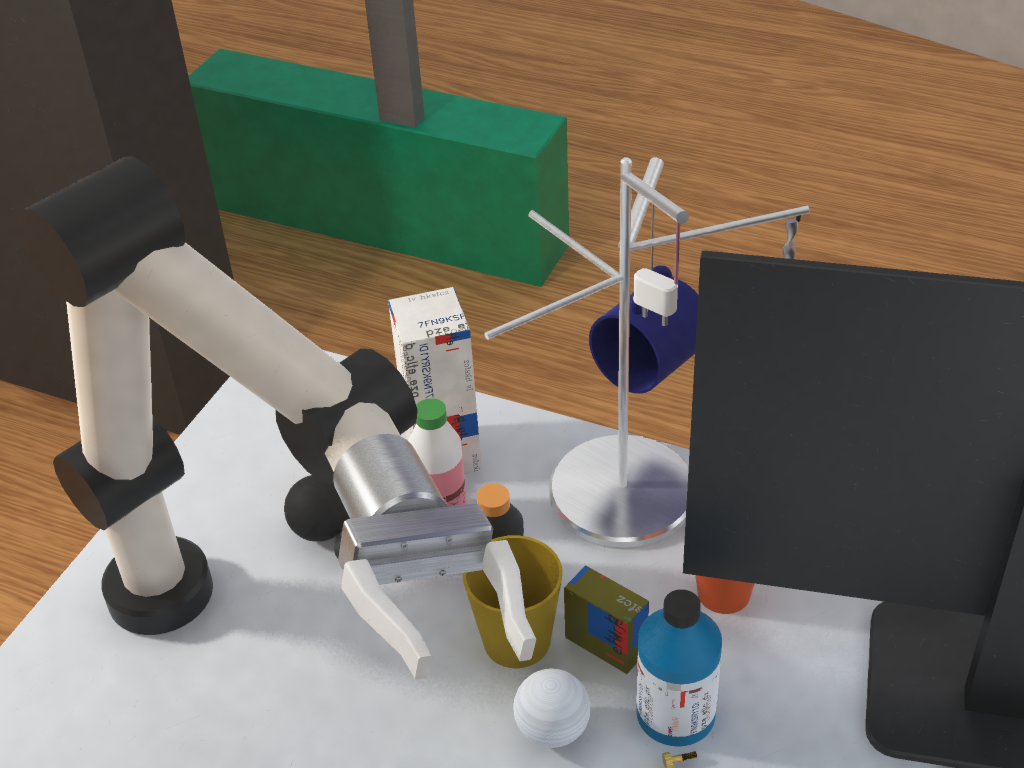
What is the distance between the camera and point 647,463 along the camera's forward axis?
1481 millimetres

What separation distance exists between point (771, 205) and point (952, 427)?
2.414m

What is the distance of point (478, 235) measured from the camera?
3.205 m

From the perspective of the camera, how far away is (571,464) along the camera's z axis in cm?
148.4

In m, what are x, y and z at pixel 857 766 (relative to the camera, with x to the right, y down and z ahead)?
(0.295, 0.326, 1.225)

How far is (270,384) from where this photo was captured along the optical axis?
1.084m

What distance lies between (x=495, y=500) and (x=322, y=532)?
0.659ft

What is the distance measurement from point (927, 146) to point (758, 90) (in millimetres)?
482

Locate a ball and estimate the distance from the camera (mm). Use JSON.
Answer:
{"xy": [551, 708], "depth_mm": 1210}

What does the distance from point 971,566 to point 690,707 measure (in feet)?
0.849

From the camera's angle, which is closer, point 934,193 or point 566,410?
point 566,410

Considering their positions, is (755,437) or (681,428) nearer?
(755,437)

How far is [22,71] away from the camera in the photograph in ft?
7.926

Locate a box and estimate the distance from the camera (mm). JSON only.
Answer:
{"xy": [439, 361], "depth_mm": 1388}

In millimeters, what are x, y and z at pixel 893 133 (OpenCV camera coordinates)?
(963, -633, 3627)

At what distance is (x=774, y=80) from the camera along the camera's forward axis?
3.839 m

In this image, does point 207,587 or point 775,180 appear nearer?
point 207,587

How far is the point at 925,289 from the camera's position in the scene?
0.993 m

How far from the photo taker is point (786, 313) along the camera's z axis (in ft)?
3.391
